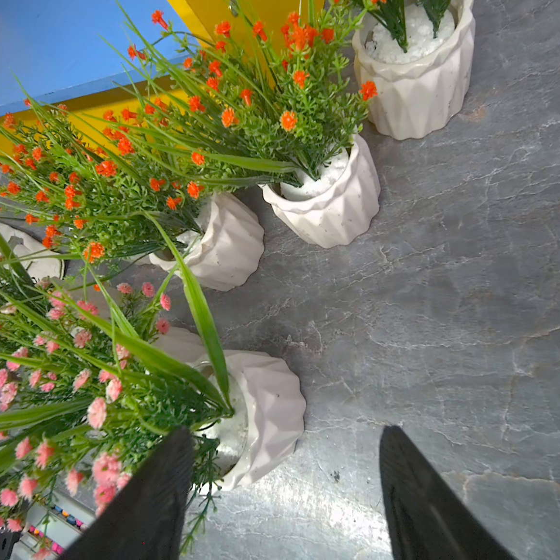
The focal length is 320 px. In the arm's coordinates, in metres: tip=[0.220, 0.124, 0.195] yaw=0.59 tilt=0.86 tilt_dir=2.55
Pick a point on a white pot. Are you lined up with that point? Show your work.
White pot: at (329, 218)
Spot straight below the gripper: (379, 403)
Offset right in the image ≈ -0.018 m
Offset up in the image ≈ 0.126 m
Image right, in the arm's axes = (cos(yaw), sin(yaw)) = (cos(0.59), sin(0.59)) = (0.831, 0.556)
Image up, in the arm's axes = (-sin(yaw), cos(yaw)) = (-0.556, 0.831)
Move = offset right * image right + offset up * image up = -0.018 * (0.831, 0.556) + 0.126 * (-0.556, 0.831) = (-0.085, 0.095) m
New position = tip + move = (0.220, 0.124) + (-0.085, 0.095) = (0.135, 0.219) m
Length of the move = sqrt((-0.085)^2 + 0.095^2) = 0.127 m
Lined up (within 0.02 m)? 0.127 >= 0.02, so no
